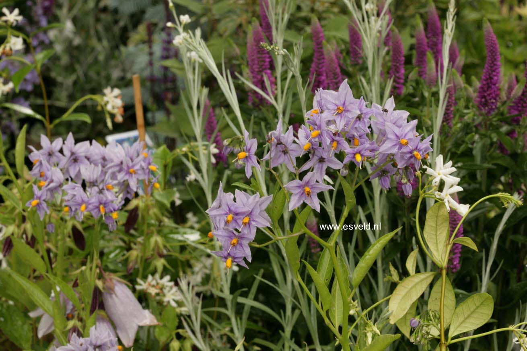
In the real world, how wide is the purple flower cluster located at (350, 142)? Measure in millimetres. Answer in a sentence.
The estimated width of the purple flower cluster located at (350, 142) is 130mm.
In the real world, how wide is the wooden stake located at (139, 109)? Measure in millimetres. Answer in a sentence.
The estimated width of the wooden stake located at (139, 109) is 8mm.
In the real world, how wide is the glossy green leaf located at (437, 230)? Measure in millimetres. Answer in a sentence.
The estimated width of the glossy green leaf located at (437, 230) is 22mm.
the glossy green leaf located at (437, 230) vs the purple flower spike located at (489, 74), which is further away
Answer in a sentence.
Checking the glossy green leaf located at (437, 230) against the purple flower spike located at (489, 74), the farther from the camera turns out to be the purple flower spike.
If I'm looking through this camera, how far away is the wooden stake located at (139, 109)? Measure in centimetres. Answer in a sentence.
The wooden stake located at (139, 109) lies at roughly 104.5cm from the camera.
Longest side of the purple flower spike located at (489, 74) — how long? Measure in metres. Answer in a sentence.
A ruler laid along the purple flower spike located at (489, 74) would read about 0.099m.
